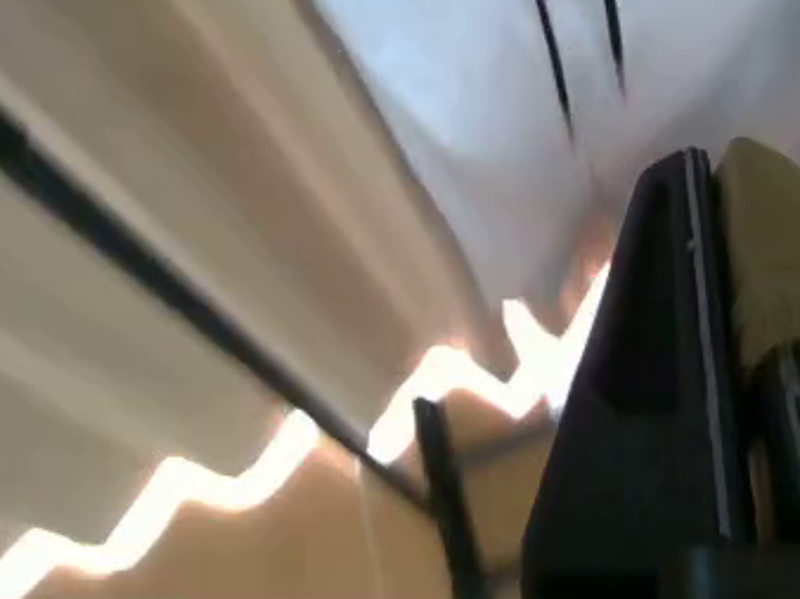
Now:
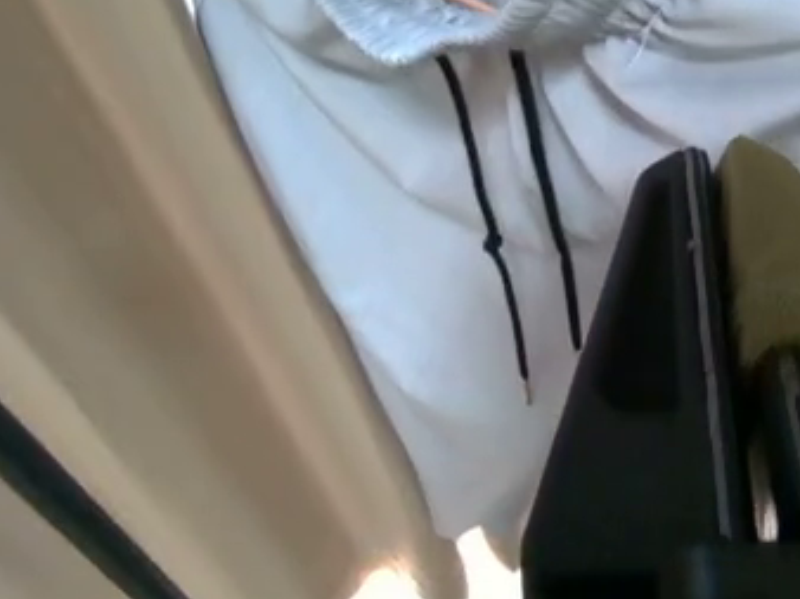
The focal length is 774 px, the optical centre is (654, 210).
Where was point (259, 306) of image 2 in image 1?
[286, 88]
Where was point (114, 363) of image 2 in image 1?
[156, 151]
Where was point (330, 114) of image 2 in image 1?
out of view
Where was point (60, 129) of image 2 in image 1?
out of view
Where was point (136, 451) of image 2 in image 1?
[193, 238]
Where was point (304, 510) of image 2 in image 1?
[359, 289]
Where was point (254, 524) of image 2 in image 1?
[315, 304]
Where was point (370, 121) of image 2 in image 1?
out of view
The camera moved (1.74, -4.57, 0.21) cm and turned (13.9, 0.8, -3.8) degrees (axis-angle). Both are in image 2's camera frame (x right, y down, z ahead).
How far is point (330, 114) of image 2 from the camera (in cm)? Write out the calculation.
Same point in image 1: out of view, so can't triangulate
Depth by eye ≈ 45.7 cm
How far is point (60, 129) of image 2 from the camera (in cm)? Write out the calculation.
Same point in image 1: out of view, so can't triangulate
Depth by eye ≈ 48.3 cm
